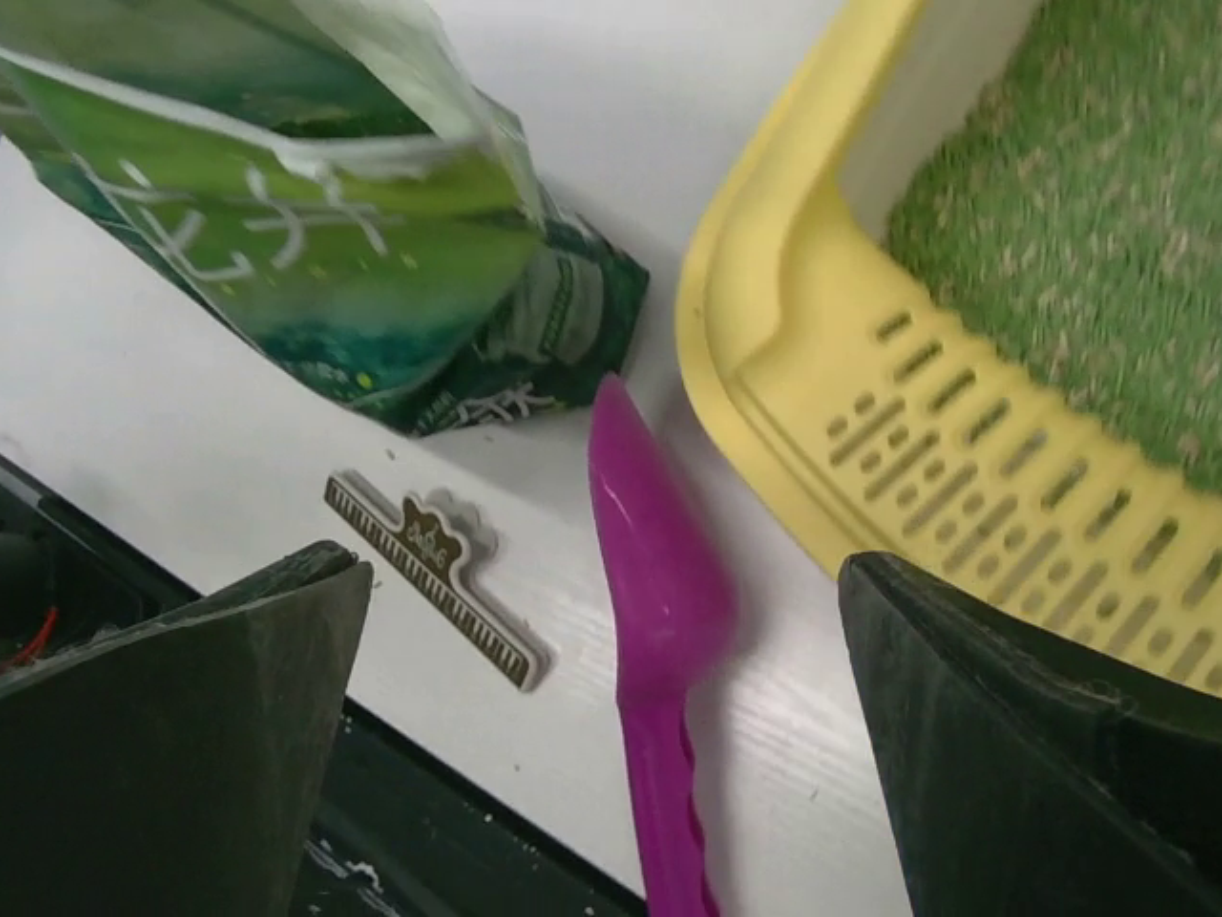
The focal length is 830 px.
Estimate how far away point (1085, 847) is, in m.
0.072
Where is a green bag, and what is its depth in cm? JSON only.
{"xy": [268, 134], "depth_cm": 18.2}
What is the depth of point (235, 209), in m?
0.214
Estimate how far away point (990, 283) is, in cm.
28.8
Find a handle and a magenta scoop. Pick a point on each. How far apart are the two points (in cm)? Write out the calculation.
Handle: at (652, 725), depth ≈ 29.4 cm
Magenta scoop: at (663, 564), depth ≈ 28.0 cm
Difference in the image plane ≈ 5.9 cm
Depth difference = 29.4 − 28.0 = 1.4 cm
Total distance = √(difference in the image plane² + depth difference²) = √(5.9² + 1.4²) = 6.1 cm
